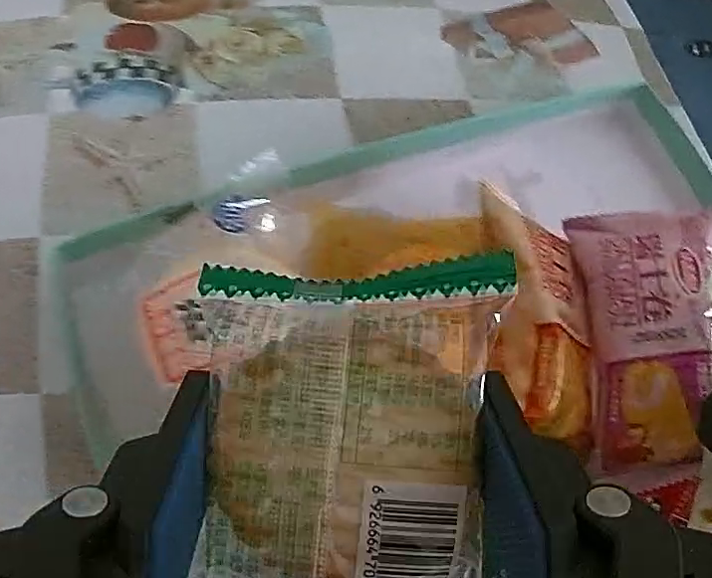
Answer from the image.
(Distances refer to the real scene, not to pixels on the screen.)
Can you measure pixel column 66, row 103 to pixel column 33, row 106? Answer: Estimated: 1.6 centimetres.
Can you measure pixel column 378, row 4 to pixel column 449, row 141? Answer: Estimated: 10.6 centimetres.
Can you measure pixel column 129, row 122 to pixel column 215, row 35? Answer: Estimated: 6.5 centimetres.
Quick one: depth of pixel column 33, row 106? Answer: Around 23.3 centimetres.
